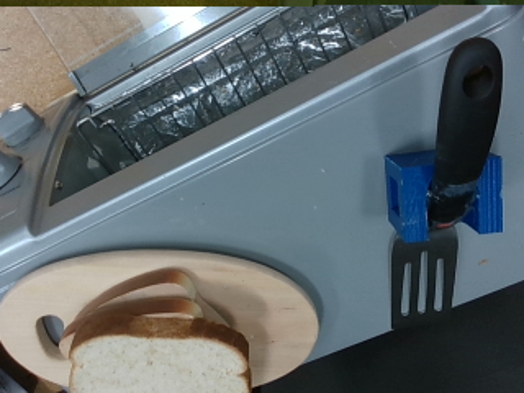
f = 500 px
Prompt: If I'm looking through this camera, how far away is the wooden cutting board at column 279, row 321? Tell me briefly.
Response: Roughly 33.0cm from the viewpoint.

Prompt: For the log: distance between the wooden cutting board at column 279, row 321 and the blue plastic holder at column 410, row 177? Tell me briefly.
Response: That's roughly 13.7cm.

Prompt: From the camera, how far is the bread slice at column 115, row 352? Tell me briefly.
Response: The camera is 27.9cm from the bread slice at column 115, row 352.

